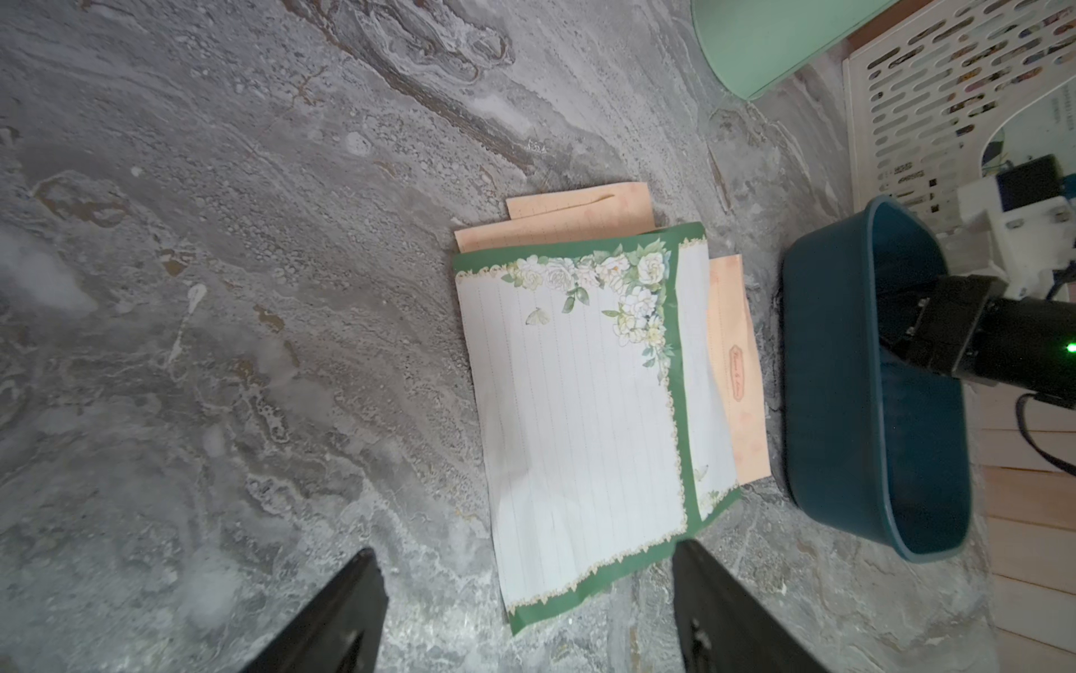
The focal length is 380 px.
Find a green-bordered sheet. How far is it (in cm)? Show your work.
Location: (607, 442)
Opposite edges: (578, 243), (626, 574)
Size in pixels = sqrt((626 - 578)**2 + (574 - 243)**2) = 334 px
True size ~ 16.6 cm
Distance = focal length * true size / size in pixels = 380 * 16.6 / 334 = 18.9 cm
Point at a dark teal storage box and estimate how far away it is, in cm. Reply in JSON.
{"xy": [876, 436], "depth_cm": 23.9}
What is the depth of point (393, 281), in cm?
17.0
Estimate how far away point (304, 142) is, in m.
0.159
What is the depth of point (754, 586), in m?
0.264
